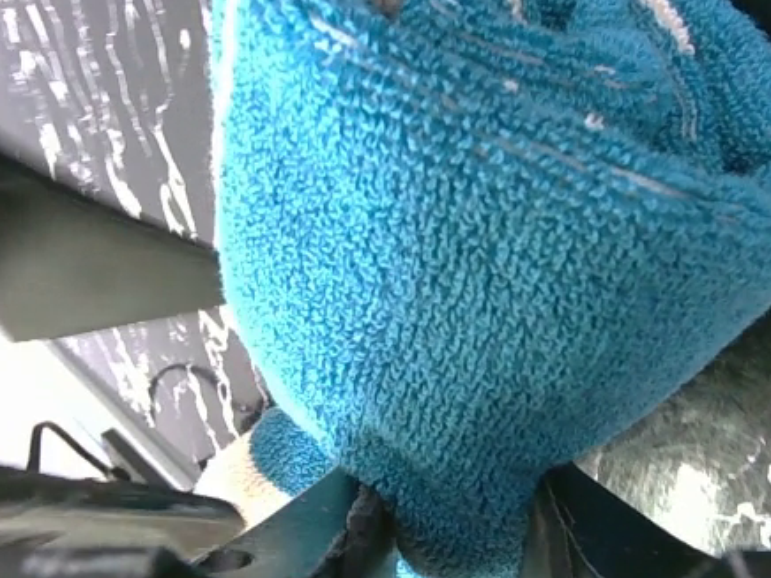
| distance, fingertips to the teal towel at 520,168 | 8 centimeters |
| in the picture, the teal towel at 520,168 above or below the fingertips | above |
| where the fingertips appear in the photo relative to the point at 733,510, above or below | above |
